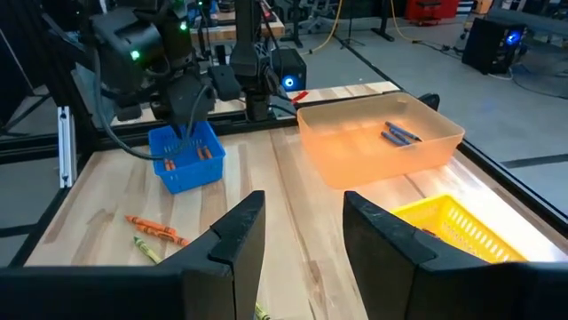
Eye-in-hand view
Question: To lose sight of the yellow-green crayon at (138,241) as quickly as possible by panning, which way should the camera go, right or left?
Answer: right

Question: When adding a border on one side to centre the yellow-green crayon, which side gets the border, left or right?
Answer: left

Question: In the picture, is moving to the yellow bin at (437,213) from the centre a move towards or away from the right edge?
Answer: towards

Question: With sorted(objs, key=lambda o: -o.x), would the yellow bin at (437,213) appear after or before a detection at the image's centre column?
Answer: before

